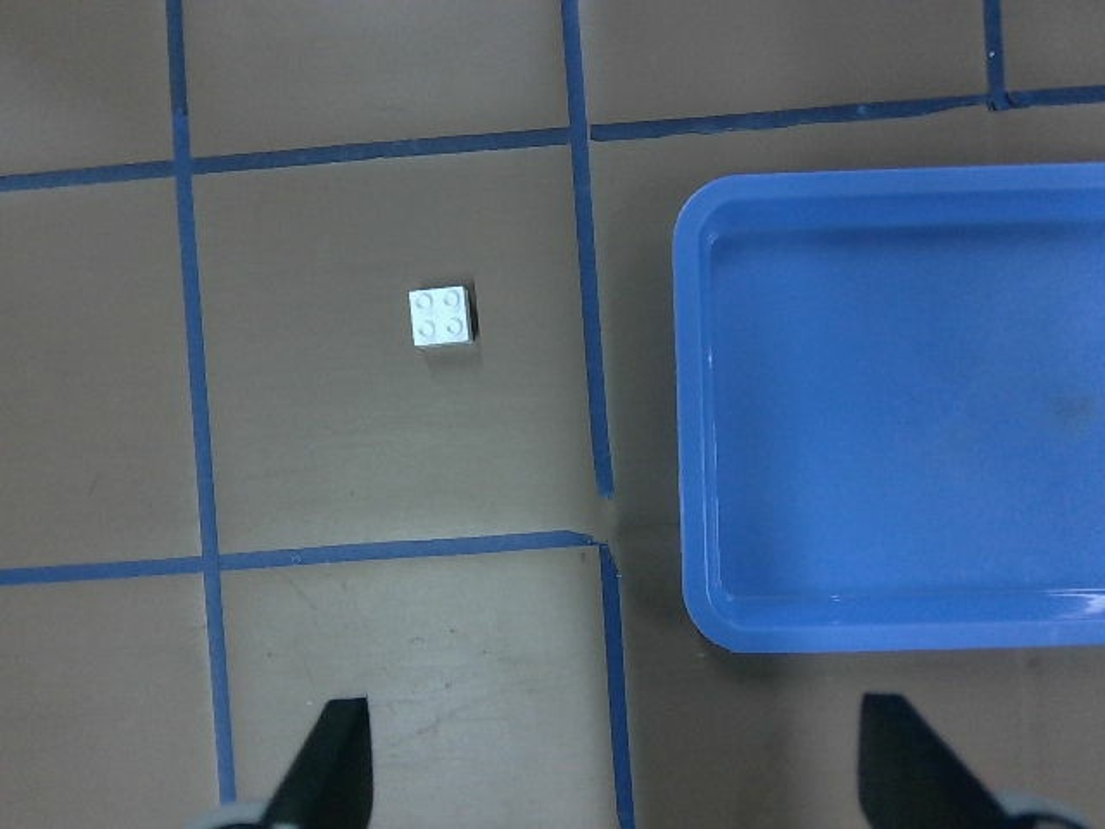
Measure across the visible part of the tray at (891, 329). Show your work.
True size ≈ 26.5 cm
Edge pixels: (888, 171), (900, 647)
Size in pixels = √((900 − 888)² + (647 − 171)²) = 476 px
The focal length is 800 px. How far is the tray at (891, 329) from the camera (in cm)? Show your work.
Depth = focal length × true size ÷ size in pixels = 800 × 26.5 ÷ 476 = 44.5 cm
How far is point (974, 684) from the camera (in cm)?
47.0
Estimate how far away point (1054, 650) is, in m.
0.47
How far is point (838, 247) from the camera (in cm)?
47.1
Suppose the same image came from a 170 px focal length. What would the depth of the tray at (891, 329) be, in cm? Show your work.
Depth = focal length × true size ÷ size in pixels = 170 × 26.5 ÷ 476 = 9.5 cm
